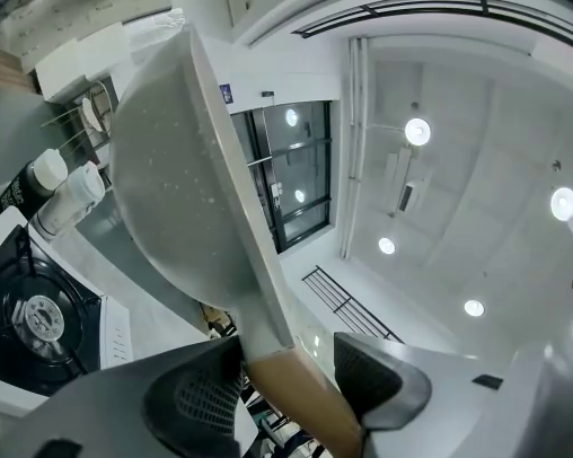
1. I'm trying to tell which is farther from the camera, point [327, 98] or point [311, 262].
Point [311, 262]
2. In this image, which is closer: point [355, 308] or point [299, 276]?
Point [355, 308]
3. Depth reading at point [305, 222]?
Around 4.70 metres
